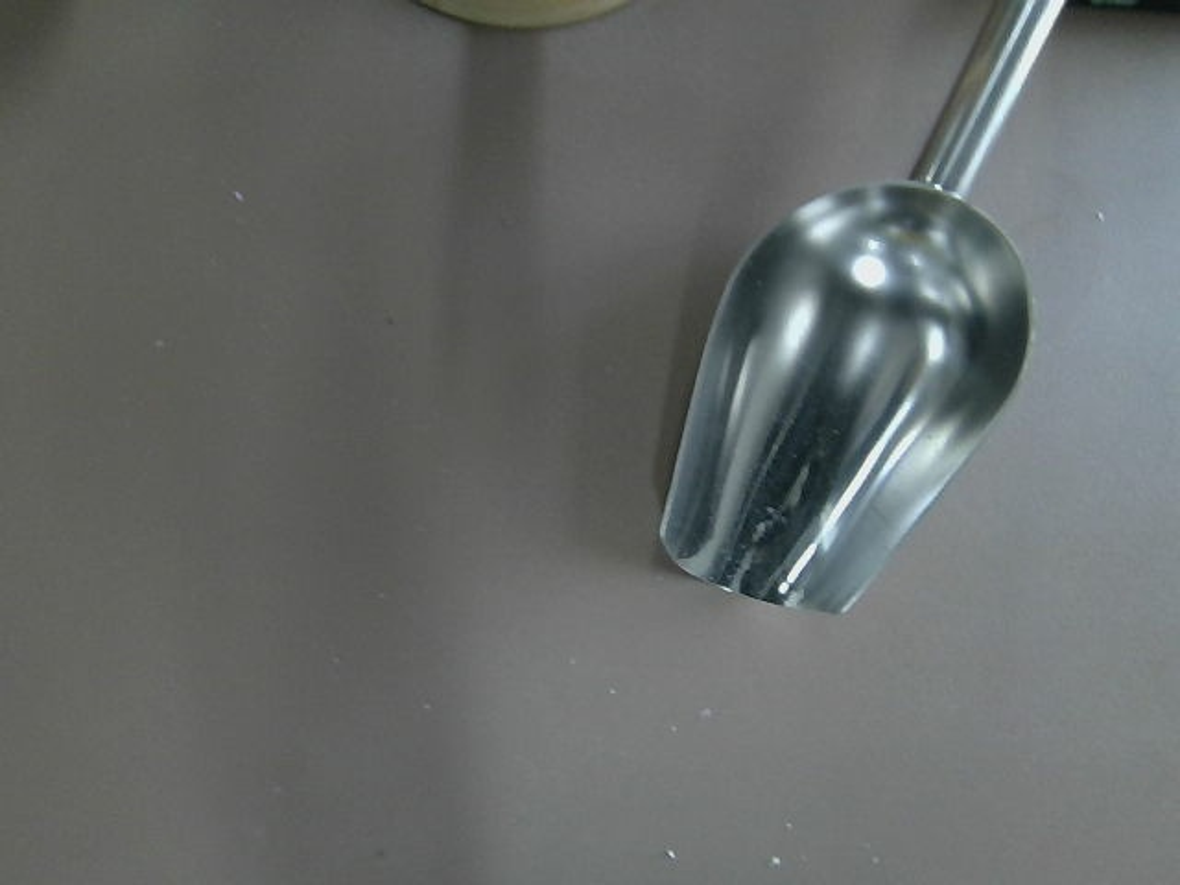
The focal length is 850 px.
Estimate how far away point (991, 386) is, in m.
0.27
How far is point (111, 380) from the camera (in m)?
0.29
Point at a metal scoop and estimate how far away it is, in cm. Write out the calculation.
Position in the image: (867, 345)
Opposite edges: (788, 218), (1009, 390)
Span in pixels = √((1009 − 788)² + (390 − 218)²) = 280 px
Real span ≈ 8.9 cm
Depth = focal length × real span ÷ span in pixels = 850 × 8.9 ÷ 280 = 27.0 cm
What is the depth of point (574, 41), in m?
0.29
